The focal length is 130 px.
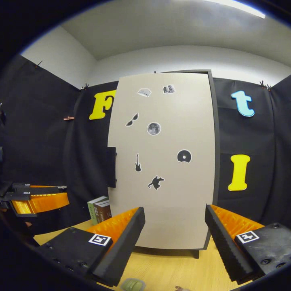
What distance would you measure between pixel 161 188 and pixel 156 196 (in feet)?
0.11

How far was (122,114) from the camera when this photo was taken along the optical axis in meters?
0.43

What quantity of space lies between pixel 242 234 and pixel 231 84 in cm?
111.3

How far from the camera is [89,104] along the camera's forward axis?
3.161ft

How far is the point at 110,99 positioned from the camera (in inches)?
35.50

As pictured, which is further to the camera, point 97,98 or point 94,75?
point 94,75

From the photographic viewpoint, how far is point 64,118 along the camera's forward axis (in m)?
0.93

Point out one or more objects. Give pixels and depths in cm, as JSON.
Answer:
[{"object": "cabinet door", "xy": [162, 161], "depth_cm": 37.0}]

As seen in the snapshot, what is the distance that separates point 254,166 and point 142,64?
142.8 centimetres

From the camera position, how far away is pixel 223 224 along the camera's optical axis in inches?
3.00

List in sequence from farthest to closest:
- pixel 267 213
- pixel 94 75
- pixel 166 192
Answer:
pixel 94 75 > pixel 267 213 > pixel 166 192

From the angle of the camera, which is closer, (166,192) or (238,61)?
(166,192)

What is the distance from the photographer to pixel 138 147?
0.40 meters

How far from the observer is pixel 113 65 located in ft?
3.91

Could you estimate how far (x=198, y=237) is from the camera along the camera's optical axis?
30.1 cm

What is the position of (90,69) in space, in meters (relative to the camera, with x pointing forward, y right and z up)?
(1.237, -0.747, 1.039)

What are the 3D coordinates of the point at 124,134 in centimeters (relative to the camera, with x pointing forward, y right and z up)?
(41.4, -6.8, 3.9)

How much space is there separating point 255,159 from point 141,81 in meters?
0.86
